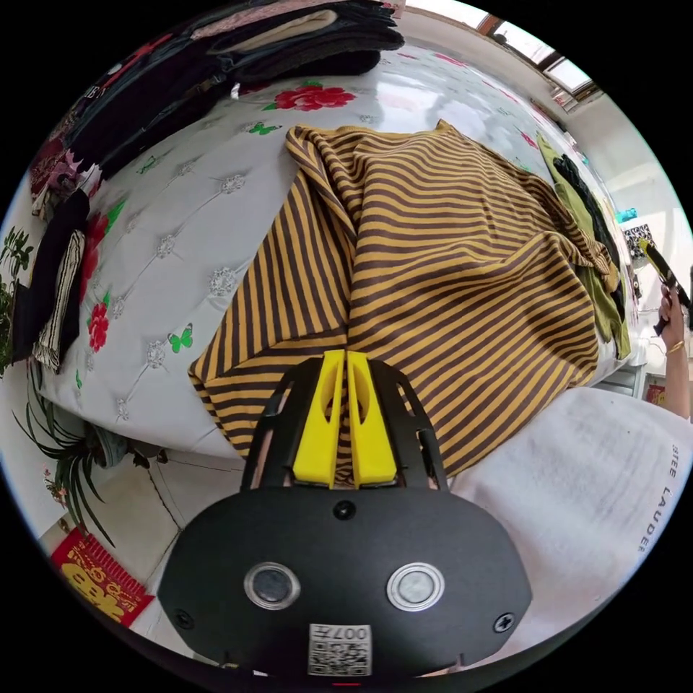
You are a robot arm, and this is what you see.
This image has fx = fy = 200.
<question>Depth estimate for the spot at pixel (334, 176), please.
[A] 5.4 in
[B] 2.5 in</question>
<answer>A</answer>
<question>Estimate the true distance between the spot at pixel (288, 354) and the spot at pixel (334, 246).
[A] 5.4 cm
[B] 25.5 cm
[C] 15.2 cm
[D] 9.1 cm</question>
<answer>D</answer>
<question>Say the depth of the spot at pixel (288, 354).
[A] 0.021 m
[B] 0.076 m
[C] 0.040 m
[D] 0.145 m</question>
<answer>D</answer>
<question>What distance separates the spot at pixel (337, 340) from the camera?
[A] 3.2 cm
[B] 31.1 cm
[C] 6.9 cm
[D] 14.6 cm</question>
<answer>D</answer>
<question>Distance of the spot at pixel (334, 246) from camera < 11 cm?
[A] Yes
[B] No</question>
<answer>B</answer>
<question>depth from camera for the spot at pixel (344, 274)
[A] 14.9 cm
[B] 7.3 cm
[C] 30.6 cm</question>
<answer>A</answer>
